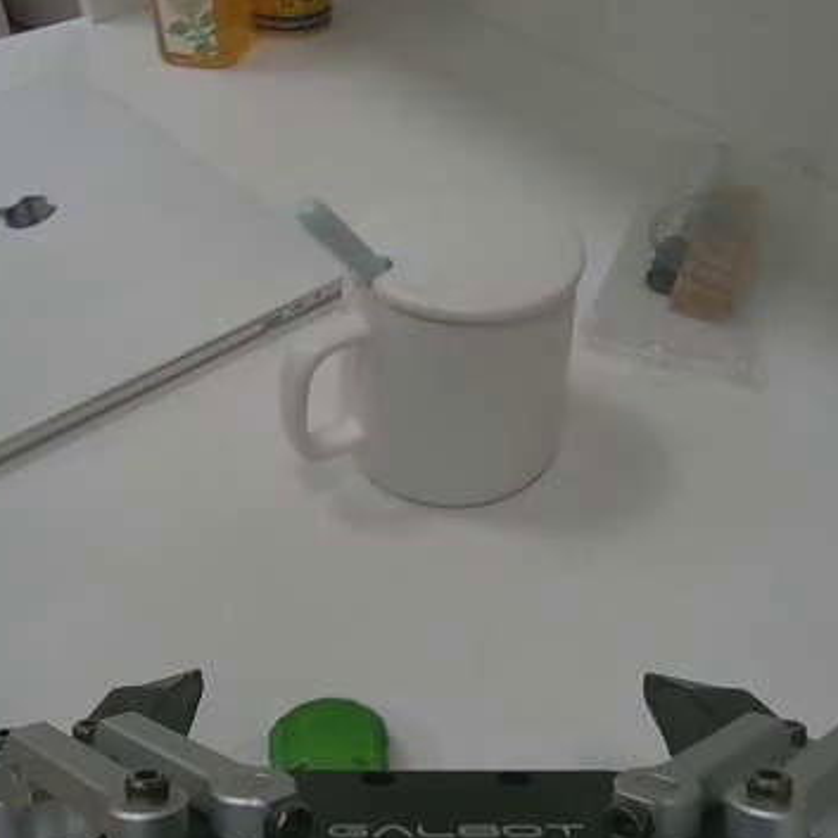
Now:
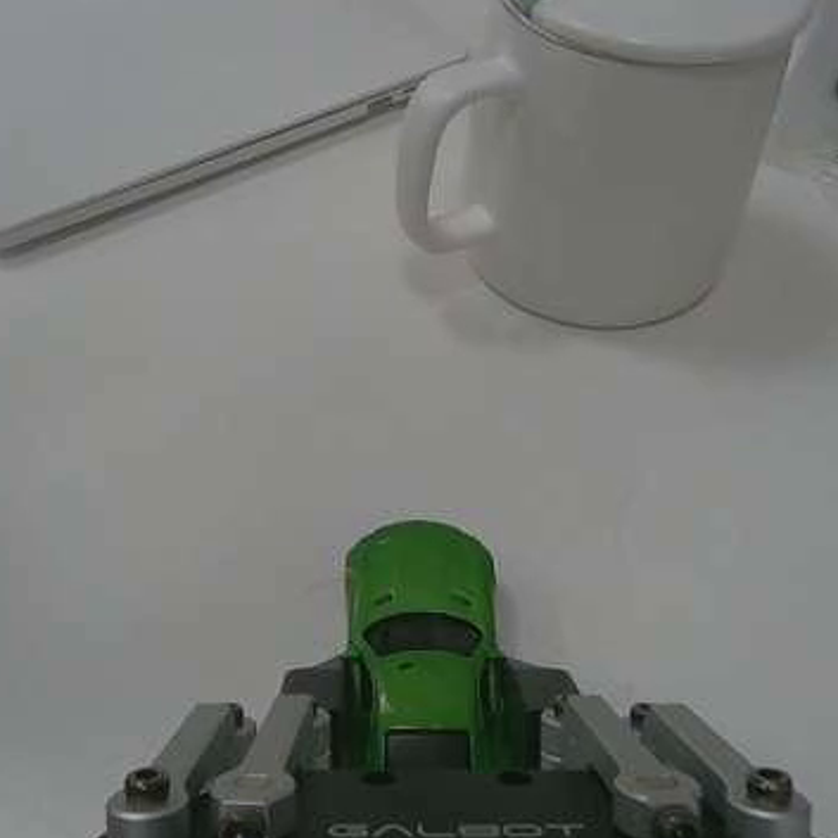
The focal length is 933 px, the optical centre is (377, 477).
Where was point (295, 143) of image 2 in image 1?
[204, 361]
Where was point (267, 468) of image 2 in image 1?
[192, 652]
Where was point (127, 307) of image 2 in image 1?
[69, 519]
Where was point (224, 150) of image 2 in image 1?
[144, 375]
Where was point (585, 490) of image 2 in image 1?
[451, 647]
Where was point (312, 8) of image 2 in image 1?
[213, 240]
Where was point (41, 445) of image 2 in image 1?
[3, 647]
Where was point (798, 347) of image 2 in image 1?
[620, 510]
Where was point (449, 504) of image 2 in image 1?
[342, 669]
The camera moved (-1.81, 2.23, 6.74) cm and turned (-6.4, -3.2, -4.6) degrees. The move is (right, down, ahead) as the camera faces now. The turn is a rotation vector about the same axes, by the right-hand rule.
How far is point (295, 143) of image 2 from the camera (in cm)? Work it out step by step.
Same point in image 1: (204, 361)
Lens distortion: small
With the camera's turn undone = (204, 361) rotated by (6.4, 3.2, 4.6) degrees = (268, 243)
Shift in y = 243 - 143 = 100 px
Pixels from centre = 243 - 477 = -234 px
Depth = (focal length * move down - pixels from centre * move ahead) / shift = (933 * 2.23 - (-234) * 6.74) / 100 = (2080.59 - (-1577.16)) / 100 = 3657.75 / 100 = 36.6 cm
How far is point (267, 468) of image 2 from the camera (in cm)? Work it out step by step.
Same point in image 1: (192, 652)
Lens distortion: small
With the camera's turn undone = (192, 652) rotated by (6.4, 3.2, 4.6) degrees = (239, 532)
Shift in y = 532 - 468 = 64 px
Pixels from centre = 532 - 477 = 55 px
Depth = (focal length * move down - pixels from centre * move ahead) / shift = (933 * 2.23 - 55 * 6.74) / 64 = (2080.59 - 370.7) / 64 = 1709.89 / 64 = 26.7 cm
